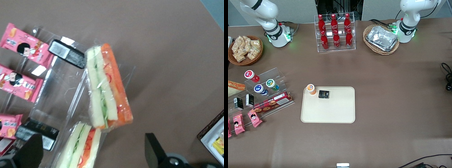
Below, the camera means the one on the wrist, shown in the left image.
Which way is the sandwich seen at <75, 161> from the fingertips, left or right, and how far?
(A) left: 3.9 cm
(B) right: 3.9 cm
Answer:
(A) left: 3.9 cm
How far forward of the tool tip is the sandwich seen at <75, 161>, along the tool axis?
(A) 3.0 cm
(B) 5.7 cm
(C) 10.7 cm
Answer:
(C) 10.7 cm
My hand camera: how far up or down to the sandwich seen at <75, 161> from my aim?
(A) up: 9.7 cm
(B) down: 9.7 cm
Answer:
(B) down: 9.7 cm
